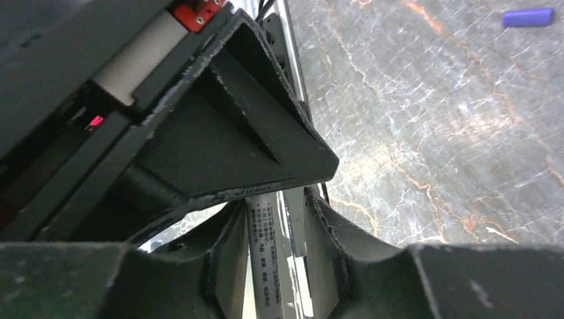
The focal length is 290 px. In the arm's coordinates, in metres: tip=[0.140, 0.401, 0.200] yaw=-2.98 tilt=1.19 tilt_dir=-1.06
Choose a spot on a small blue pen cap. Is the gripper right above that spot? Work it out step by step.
Small blue pen cap: at (535, 16)
Going straight down, the gripper lands at: (398, 201)
Error right in the image ≈ 0.121 m
Error up in the image ≈ 0.144 m
Image right, in the arm's axes = (cos(yaw), sin(yaw)) = (cos(-2.98), sin(-2.98)) = (-0.987, -0.161)
Image up, in the arm's axes = (-sin(yaw), cos(yaw)) = (0.161, -0.987)
Move = error right × image right + error up × image up = 0.121 × (-0.987, -0.161) + 0.144 × (0.161, -0.987) = (-0.096, -0.162) m
New position = tip + move = (0.140, 0.401) + (-0.096, -0.162) = (0.044, 0.239) m
Distance to move = √((-0.096)² + (-0.162)²) = 0.188 m
Lined up (within 0.02 m)? 0.188 ≥ 0.02, so no
